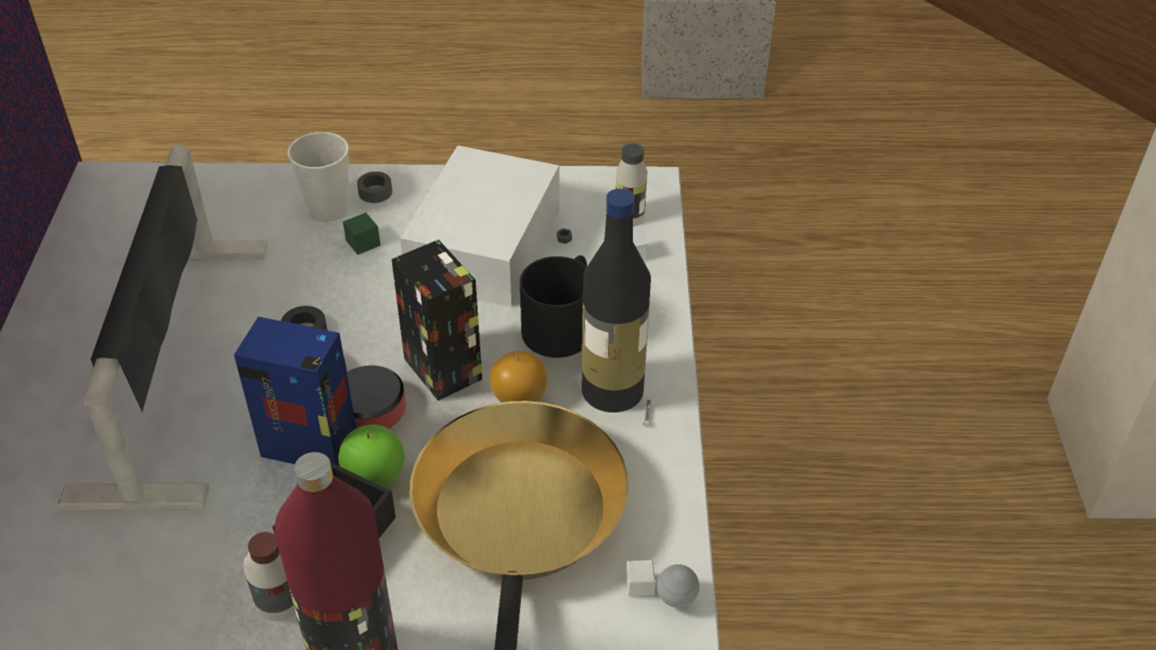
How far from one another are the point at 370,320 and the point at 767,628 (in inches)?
44.91

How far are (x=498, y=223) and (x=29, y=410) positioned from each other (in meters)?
0.614

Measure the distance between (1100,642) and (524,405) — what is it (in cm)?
146.6

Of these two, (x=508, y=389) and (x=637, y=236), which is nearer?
(x=508, y=389)

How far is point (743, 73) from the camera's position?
3.555 metres

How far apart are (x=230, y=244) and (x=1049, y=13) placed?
2.777 meters

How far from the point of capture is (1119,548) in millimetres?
2535

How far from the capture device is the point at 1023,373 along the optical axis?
287.2 centimetres

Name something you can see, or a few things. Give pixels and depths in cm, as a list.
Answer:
- box (489, 217): 166.0 cm

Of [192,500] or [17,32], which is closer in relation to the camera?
[192,500]

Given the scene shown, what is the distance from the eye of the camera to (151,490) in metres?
1.426

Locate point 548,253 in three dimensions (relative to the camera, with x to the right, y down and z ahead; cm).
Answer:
(-4.0, -9.8, 173.3)

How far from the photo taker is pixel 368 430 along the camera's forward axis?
4.662 ft

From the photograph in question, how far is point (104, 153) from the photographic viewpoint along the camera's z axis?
11.216 ft

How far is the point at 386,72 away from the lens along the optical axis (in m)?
3.699

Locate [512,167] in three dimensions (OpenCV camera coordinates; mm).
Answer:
(-89, -215, 1735)

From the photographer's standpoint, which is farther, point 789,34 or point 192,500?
point 789,34

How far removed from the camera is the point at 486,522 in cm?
140.9
